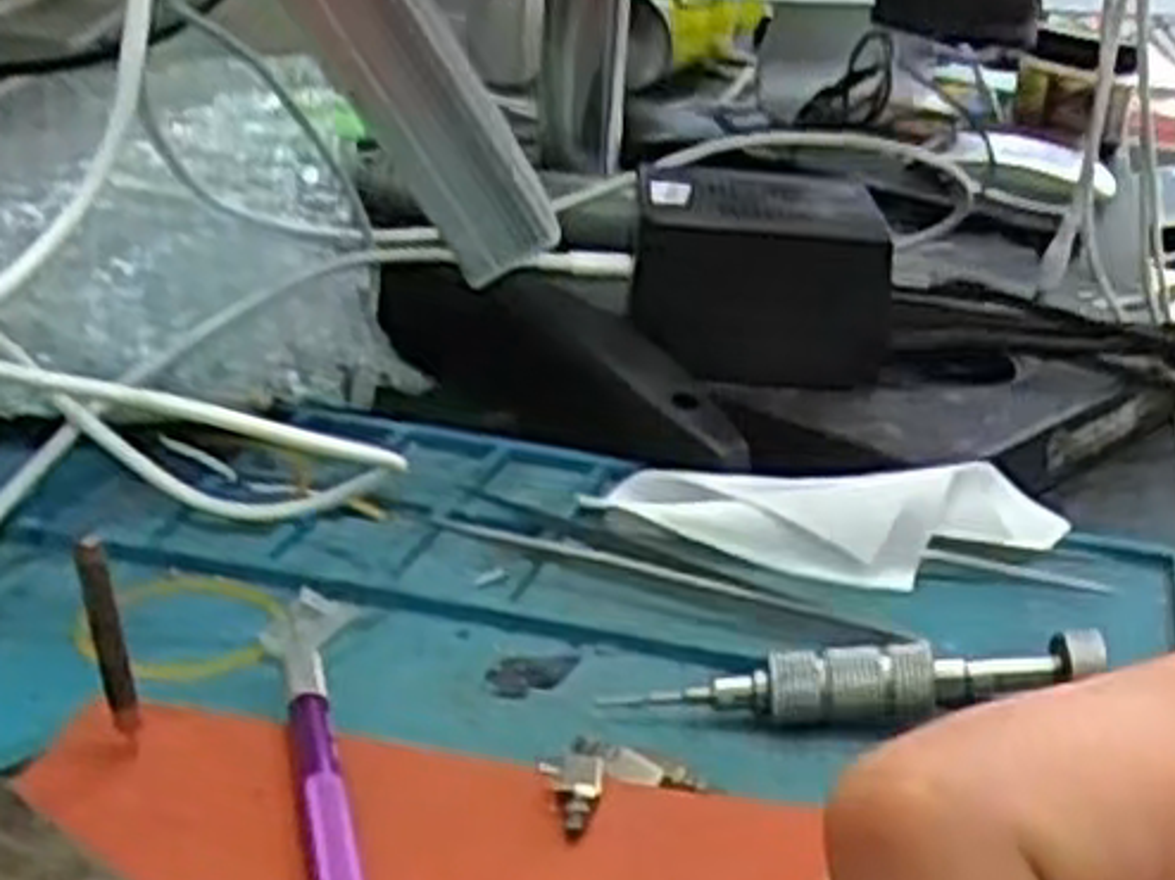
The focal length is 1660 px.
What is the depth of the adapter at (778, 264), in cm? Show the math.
Opposite edges: (631, 279), (892, 279)
Physical size ≈ 8.3 cm
Size in pixels = 892 − 631 = 261 px
Distance = focal length × physical size ÷ size in pixels = 1660 × 8.3 ÷ 261 = 52.8 cm
